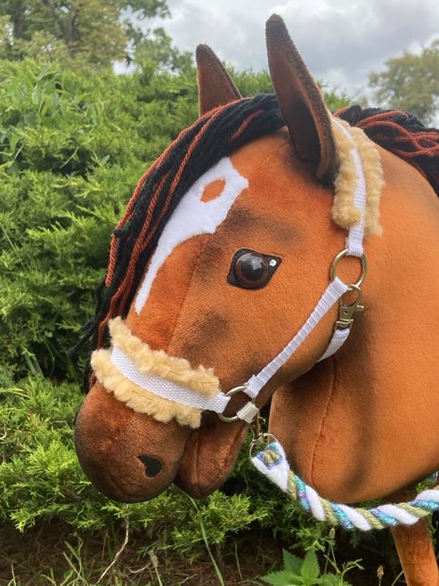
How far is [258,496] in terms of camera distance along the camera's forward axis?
4.74 feet

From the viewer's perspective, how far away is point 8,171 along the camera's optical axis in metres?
2.17

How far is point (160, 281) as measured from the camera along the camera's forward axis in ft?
2.16

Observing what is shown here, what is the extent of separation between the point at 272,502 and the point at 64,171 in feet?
4.98

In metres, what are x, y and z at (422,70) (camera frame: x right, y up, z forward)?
(5.66, 6.15, 15.43)

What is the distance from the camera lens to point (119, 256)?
75cm

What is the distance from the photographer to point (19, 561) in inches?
56.0

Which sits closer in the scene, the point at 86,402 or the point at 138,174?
the point at 86,402

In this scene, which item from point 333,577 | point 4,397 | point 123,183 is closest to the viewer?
point 333,577

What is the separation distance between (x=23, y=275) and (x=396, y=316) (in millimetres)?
1288

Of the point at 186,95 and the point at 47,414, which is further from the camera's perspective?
the point at 186,95

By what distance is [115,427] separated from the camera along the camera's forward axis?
0.64m

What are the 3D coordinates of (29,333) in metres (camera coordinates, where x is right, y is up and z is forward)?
(-0.56, -0.12, 1.62)

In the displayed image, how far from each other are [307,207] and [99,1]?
12072 mm

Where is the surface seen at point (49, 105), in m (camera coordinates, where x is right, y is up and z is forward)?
(-0.73, 0.81, 2.44)

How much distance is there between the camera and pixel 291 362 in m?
0.67

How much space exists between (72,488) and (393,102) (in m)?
16.1

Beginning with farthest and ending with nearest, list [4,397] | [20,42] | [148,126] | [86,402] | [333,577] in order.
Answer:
[20,42] → [148,126] → [4,397] → [333,577] → [86,402]

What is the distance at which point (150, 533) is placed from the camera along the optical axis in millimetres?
1389

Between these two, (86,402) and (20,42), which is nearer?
(86,402)

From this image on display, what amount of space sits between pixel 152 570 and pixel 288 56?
4.34ft

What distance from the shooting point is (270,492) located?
1459 mm

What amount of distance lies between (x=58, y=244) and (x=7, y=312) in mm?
303
